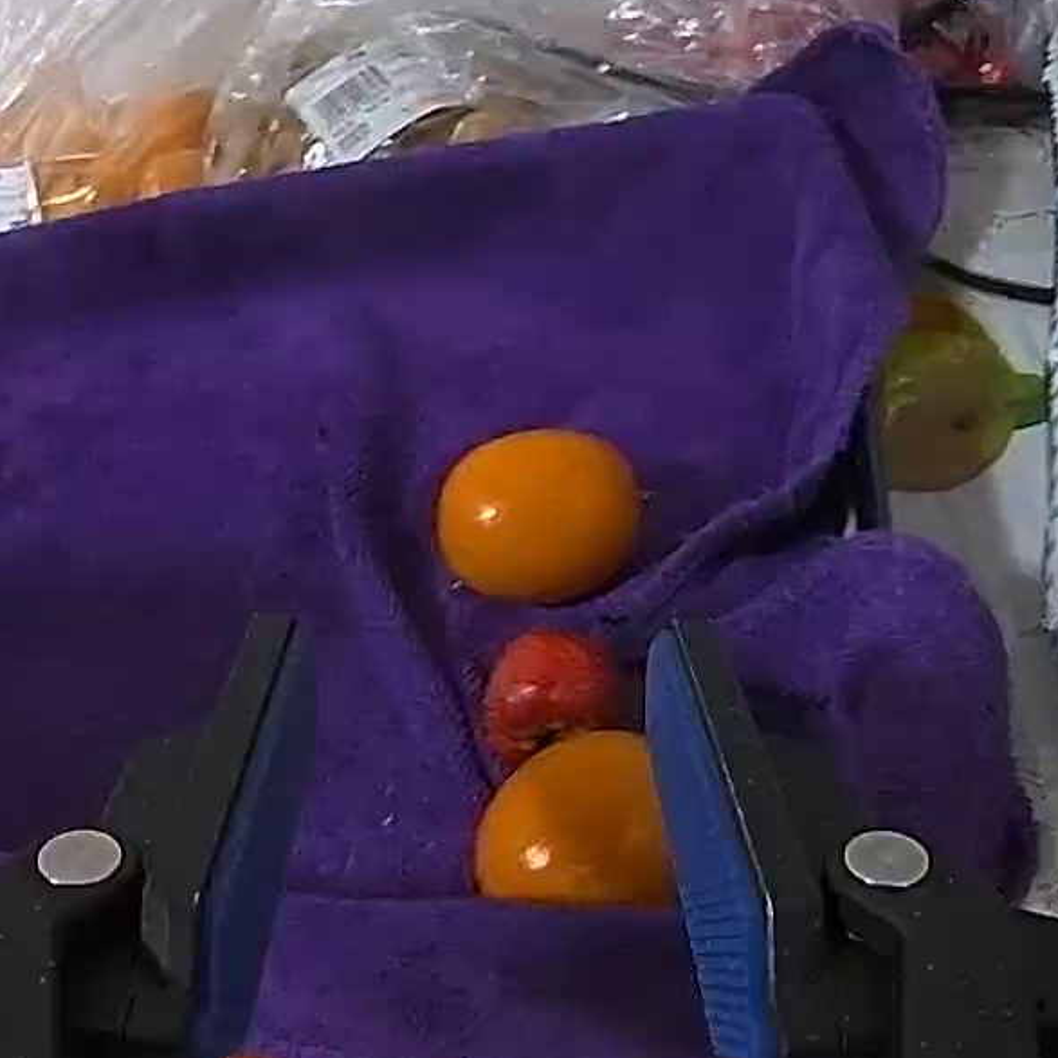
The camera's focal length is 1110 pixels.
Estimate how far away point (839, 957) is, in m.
0.072
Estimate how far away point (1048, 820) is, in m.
0.146
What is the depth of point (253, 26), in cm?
37.7
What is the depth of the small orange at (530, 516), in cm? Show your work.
True size ~ 3.6 cm
Opposite edges: (437, 516), (638, 516)
Size in pixels = 638 - 437 = 201 px
Distance from the camera = focal length * true size / size in pixels = 1110 * 3.6 / 201 = 19.9 cm
